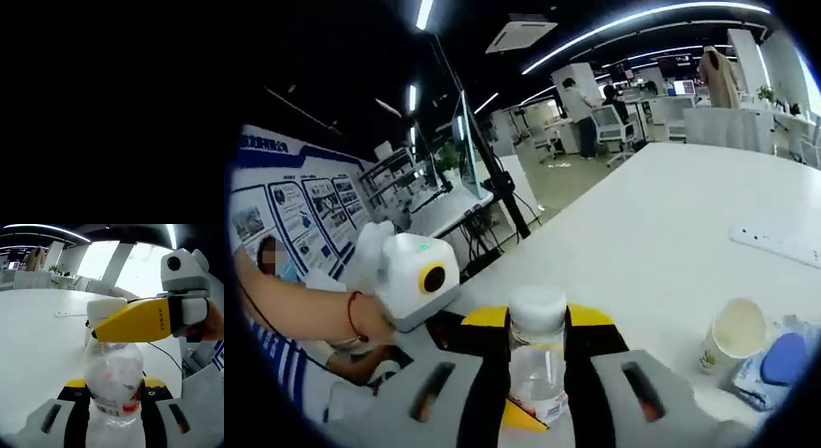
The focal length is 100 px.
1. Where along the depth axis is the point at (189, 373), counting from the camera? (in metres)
1.396 metres
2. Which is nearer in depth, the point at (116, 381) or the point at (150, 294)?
the point at (116, 381)
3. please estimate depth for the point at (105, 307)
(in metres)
0.066 metres
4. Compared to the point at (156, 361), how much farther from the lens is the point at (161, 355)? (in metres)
0.059 metres
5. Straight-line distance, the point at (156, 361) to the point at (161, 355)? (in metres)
0.081 metres
